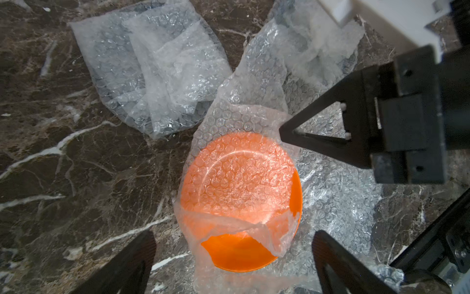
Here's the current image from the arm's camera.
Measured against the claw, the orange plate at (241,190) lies right.
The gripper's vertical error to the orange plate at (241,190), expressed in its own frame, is 44 mm down.
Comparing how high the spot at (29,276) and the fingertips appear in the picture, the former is lower.
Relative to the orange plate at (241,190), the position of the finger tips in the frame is lower.
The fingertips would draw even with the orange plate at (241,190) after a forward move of 90 mm.
